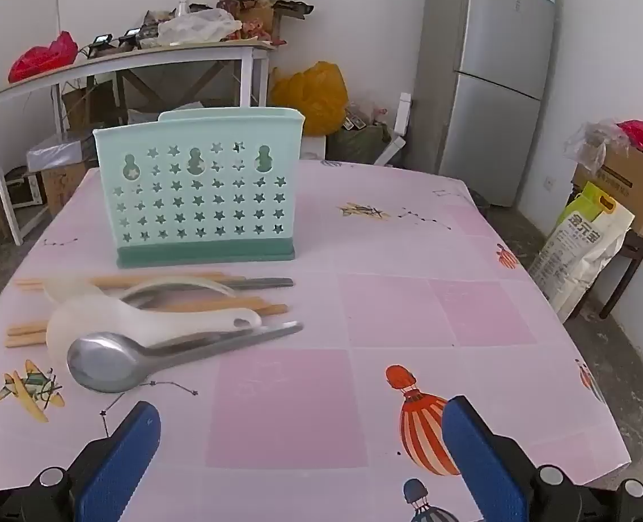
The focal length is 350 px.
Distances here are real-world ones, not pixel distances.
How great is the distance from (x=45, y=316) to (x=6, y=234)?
1.60m

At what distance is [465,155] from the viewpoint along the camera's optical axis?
69.72 inches

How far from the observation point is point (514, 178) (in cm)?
186.9

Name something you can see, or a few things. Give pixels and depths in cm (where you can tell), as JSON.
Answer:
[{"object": "green holder", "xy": [201, 189], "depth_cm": 29.5}, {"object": "chopsticks", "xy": [30, 336], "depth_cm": 21.8}, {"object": "metal spoon", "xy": [115, 367]}, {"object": "white ladle", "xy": [115, 325]}, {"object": "desk", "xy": [416, 296], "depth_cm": 32.7}]

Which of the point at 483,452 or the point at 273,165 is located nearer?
the point at 483,452

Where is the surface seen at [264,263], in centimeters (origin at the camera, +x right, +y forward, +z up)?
(-5.7, 34.5, -0.2)

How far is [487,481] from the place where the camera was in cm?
6.7

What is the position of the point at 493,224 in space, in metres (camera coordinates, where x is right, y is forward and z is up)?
(0.941, 1.749, 0.222)

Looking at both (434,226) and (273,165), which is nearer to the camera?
(273,165)

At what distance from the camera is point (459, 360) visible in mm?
262

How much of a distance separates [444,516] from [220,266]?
28.6 cm

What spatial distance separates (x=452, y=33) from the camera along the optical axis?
1.50 meters

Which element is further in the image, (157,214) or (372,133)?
(372,133)

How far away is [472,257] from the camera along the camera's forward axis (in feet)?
1.34

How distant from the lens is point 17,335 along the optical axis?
216 mm

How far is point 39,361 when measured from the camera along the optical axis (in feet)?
0.66

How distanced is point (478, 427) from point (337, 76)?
2040 millimetres

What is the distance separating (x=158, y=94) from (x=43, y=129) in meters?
0.78
